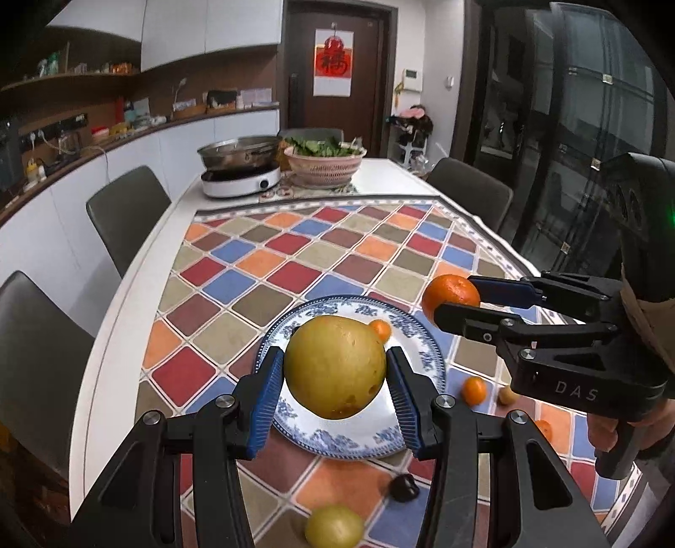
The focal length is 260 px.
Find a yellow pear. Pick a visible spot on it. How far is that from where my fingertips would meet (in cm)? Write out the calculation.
Where the fingertips would meet: at (334, 354), depth ≈ 13.1 cm
Yellow pear: at (334, 367), depth ≈ 9.7 cm
Ahead = object depth - fingertip depth = 9.7 - 13.1 = -3.4 cm
Right of the fingertips ≈ 0.0 cm
Down from the fingertips ≈ -0.4 cm
Total distance = sqrt(ahead^2 + right^2 + down^2) = sqrt((-3.4)^2 + 0.0^2 + (-0.4)^2) = 3.4 cm
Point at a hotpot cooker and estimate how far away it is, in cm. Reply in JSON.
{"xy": [241, 173], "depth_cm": 64.1}
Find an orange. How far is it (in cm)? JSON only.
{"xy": [449, 293], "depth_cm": 14.5}
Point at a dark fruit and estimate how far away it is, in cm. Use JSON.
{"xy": [404, 487], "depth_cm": 16.6}
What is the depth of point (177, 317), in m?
0.330
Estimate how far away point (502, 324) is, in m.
0.106
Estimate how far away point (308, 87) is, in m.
1.711
